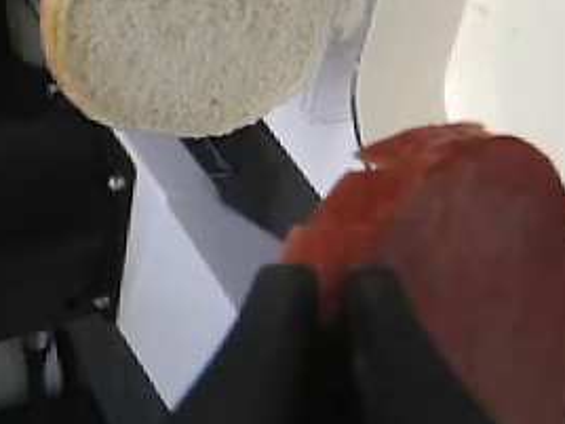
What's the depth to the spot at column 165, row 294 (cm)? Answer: 45.8
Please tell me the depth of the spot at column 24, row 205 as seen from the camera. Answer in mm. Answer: 436
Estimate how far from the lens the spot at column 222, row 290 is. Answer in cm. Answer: 43.4
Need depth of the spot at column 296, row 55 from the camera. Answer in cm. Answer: 30.9
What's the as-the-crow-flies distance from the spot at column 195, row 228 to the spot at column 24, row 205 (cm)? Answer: 7.3
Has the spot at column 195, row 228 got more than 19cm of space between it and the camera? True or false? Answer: True
